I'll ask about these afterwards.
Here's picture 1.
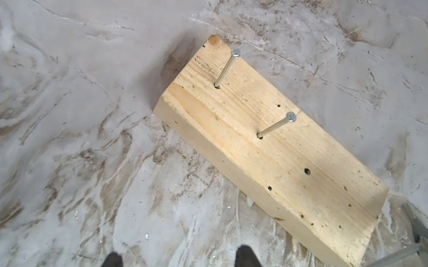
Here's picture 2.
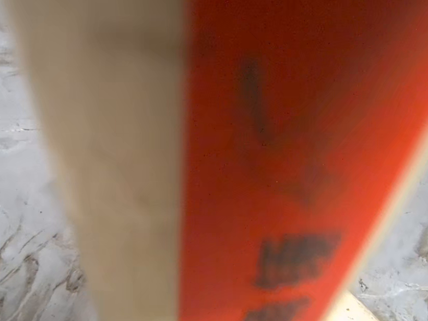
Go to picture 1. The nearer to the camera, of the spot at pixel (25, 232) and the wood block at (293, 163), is the spot at pixel (25, 232).
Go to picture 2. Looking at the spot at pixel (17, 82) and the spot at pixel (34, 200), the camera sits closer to the spot at pixel (34, 200).
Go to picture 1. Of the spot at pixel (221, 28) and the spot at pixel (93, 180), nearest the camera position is the spot at pixel (93, 180).
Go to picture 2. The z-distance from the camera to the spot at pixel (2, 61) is thirty centimetres.
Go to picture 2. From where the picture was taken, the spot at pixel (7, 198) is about twenty-four centimetres away.
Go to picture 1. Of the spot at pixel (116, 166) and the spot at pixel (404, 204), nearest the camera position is the spot at pixel (116, 166).
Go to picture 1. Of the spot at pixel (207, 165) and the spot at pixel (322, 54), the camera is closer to the spot at pixel (207, 165).
